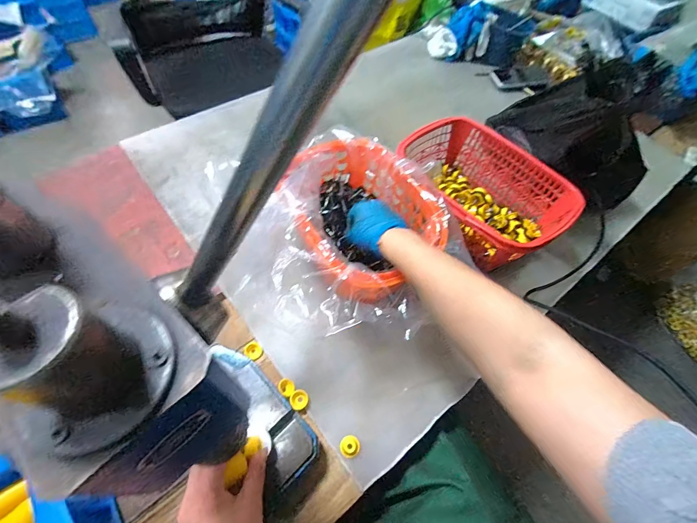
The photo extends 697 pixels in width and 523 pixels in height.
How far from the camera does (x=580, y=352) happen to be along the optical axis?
27.3 cm

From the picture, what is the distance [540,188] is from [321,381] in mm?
483

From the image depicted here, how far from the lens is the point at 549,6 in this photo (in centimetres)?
107.3

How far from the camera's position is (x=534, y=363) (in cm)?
27.7

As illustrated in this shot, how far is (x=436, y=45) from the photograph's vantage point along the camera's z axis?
0.939 metres

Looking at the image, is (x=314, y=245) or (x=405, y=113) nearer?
(x=314, y=245)

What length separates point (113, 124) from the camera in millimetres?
1783

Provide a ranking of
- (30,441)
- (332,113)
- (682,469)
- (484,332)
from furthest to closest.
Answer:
(332,113)
(484,332)
(682,469)
(30,441)

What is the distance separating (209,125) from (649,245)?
138.2 cm

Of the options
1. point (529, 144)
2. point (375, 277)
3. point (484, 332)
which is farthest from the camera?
point (529, 144)

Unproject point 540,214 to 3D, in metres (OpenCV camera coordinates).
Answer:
(0.338, -0.083, 0.612)

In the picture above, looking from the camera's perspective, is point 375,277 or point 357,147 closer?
point 375,277

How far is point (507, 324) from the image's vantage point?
0.995ft

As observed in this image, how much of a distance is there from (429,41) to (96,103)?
1.727 metres

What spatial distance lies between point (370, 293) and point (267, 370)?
0.197m

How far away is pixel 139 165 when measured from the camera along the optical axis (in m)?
0.666

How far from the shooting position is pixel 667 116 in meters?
0.889

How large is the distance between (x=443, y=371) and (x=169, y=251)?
47.8cm

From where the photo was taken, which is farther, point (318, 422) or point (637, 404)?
point (318, 422)

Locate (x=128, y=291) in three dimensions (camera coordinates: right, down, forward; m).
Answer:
(-0.097, 0.013, 0.148)

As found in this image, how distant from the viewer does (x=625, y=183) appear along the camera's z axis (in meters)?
0.621

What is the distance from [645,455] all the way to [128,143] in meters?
0.867

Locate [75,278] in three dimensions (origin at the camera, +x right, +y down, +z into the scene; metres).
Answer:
(-0.123, 0.008, 0.151)
